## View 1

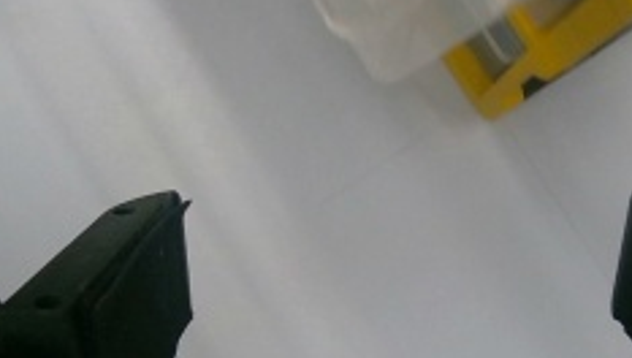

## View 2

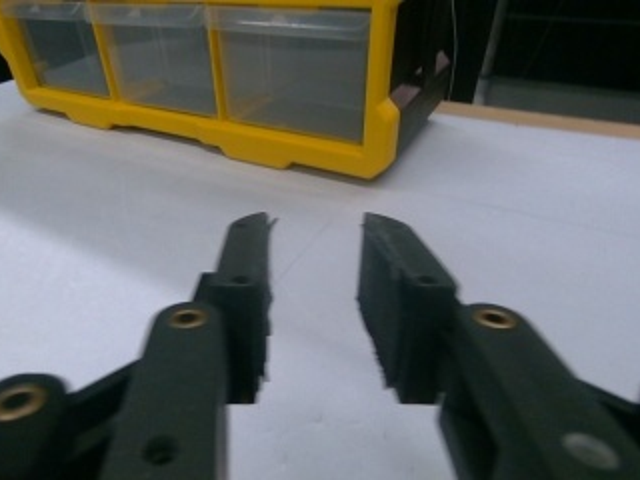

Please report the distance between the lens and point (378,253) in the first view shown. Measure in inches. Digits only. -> 15.4
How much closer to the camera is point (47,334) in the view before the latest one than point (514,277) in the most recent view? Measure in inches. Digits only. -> 6.2
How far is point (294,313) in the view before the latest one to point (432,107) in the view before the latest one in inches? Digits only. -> 6.6
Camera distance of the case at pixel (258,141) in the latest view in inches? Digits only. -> 12.2
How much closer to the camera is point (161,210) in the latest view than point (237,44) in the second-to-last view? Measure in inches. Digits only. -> 5.4
